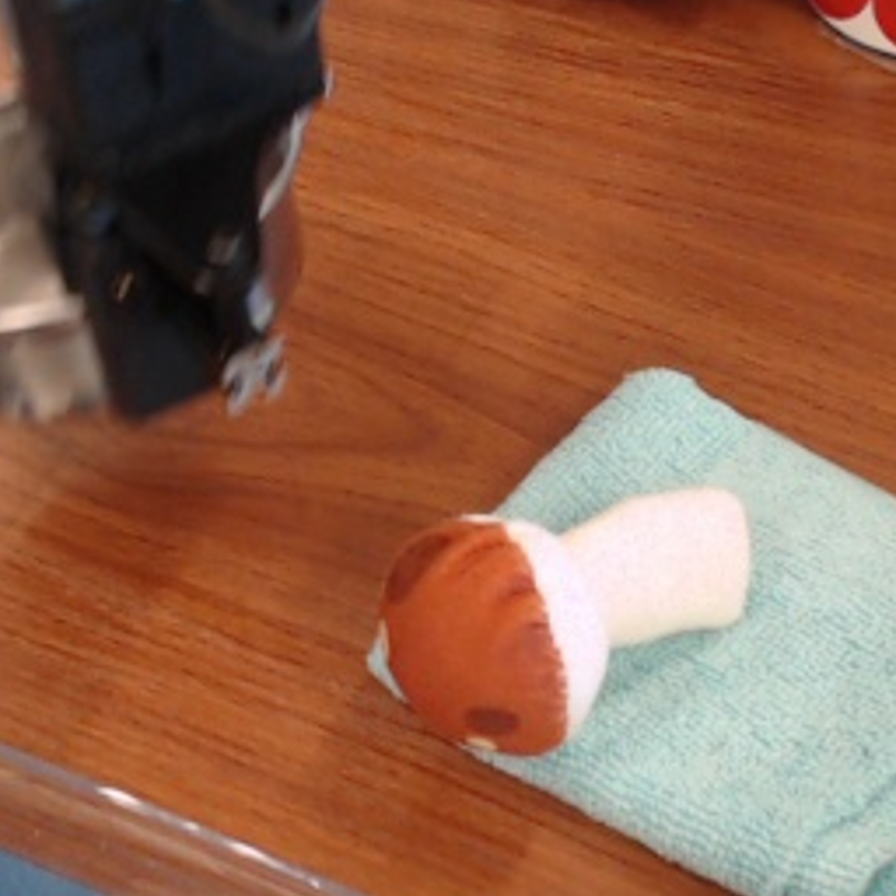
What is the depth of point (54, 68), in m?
0.362
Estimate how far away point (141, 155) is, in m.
0.369
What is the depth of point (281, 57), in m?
0.372
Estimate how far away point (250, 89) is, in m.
0.373
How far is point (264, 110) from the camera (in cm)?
37.5
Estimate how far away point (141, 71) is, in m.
0.359
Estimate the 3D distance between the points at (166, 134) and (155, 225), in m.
0.021
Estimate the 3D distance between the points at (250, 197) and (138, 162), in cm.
2.3
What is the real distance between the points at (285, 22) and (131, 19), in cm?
2.9
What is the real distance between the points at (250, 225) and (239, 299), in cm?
1.2
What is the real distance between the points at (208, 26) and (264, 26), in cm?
1.1
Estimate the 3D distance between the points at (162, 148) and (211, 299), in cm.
2.8
